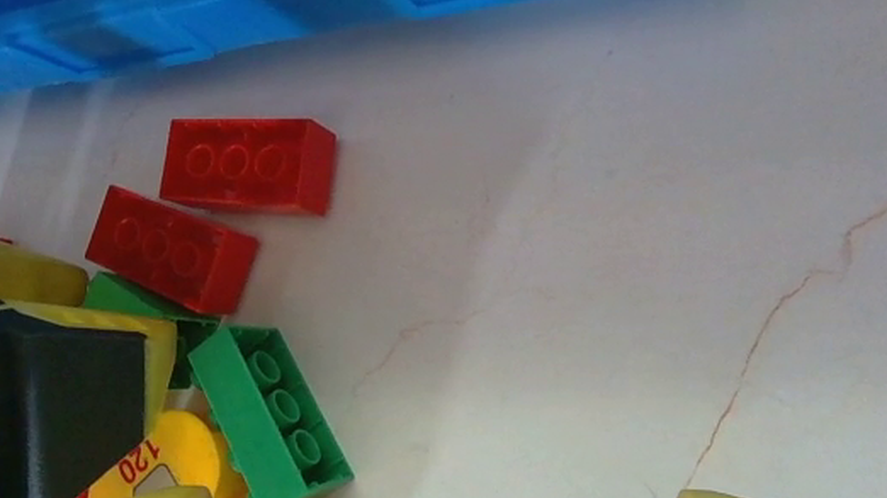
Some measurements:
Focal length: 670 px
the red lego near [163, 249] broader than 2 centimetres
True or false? true
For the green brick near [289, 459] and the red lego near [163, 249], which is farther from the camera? The red lego sits farther back.
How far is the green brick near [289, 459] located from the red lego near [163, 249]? Approximately 99 millimetres.
